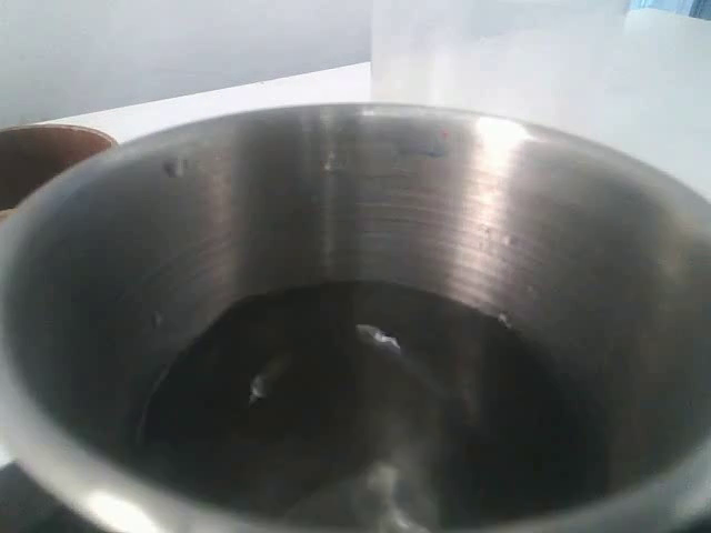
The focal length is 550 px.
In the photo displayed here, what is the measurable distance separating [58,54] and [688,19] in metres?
0.726

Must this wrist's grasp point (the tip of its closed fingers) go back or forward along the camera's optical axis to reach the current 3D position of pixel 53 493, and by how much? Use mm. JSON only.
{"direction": "back", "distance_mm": 52}

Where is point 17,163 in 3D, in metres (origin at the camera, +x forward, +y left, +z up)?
(0.199, 0.121, 0.028)

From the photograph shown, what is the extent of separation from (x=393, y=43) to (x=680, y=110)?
0.336m

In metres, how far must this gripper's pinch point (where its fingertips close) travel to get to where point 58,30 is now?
0.389

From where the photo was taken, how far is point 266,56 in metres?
0.501

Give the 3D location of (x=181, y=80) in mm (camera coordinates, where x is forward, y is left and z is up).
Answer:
(464, 145, 136)

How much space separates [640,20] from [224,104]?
55.5 cm

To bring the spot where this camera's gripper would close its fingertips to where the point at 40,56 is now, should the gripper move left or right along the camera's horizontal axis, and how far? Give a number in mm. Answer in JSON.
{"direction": "left", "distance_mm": 224}

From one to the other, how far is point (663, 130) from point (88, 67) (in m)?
0.430

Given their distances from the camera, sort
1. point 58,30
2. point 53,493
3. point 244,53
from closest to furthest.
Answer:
point 53,493 < point 58,30 < point 244,53

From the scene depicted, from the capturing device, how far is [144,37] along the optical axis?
0.430m

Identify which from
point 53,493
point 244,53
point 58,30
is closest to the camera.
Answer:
point 53,493

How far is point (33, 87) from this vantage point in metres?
0.399

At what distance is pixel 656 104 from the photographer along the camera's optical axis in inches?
17.66

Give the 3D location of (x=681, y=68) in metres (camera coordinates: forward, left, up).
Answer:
(0.531, -0.315, 0.167)

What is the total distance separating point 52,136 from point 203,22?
28.7 centimetres

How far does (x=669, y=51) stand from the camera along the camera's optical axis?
57.9 centimetres

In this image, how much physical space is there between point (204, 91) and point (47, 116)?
0.126 meters

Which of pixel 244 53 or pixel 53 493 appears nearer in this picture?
pixel 53 493

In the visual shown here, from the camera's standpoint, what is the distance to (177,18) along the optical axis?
1.437 feet

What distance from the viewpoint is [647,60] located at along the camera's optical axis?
1.808 feet

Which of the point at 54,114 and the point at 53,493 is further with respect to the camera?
the point at 54,114

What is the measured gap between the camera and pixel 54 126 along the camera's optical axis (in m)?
0.202

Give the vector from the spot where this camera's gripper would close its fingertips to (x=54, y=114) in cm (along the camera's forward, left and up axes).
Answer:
(29.7, 22.7, 12.8)

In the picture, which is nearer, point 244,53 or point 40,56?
point 40,56

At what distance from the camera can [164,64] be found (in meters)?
0.450
